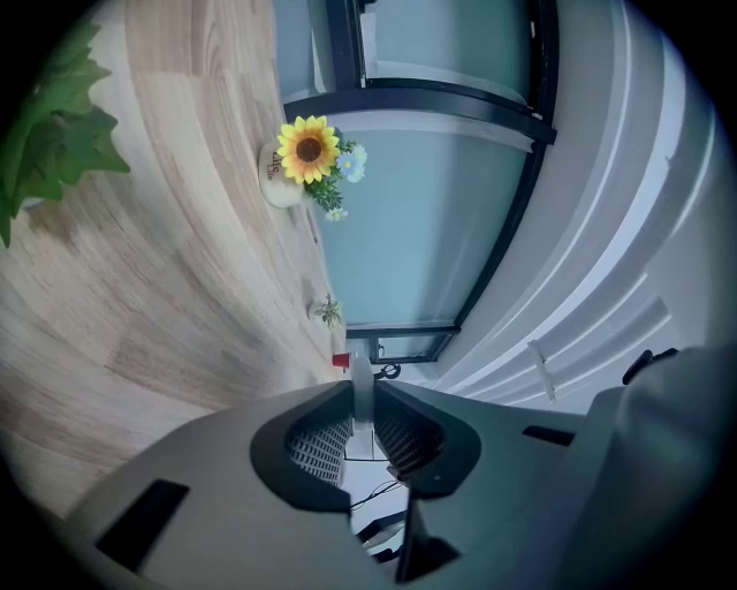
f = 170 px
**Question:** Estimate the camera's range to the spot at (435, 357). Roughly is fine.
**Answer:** ~213 cm

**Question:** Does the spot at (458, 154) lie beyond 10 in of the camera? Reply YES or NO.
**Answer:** YES

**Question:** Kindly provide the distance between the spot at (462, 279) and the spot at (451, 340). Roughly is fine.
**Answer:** ~87 cm

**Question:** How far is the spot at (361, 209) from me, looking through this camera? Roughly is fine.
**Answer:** ~82 cm

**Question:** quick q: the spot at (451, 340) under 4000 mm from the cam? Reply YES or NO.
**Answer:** YES

